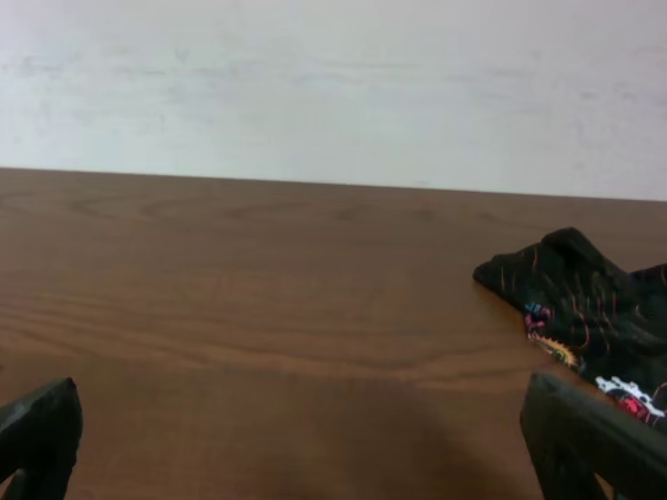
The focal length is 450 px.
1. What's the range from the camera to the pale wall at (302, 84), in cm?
54.9 cm
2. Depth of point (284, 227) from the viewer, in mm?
512 mm
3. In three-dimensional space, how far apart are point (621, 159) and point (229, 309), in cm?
51.9 cm
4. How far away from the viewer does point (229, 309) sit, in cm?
38.3 cm
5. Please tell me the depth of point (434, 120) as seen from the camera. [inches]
22.3 in
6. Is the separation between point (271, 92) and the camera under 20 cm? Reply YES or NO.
NO
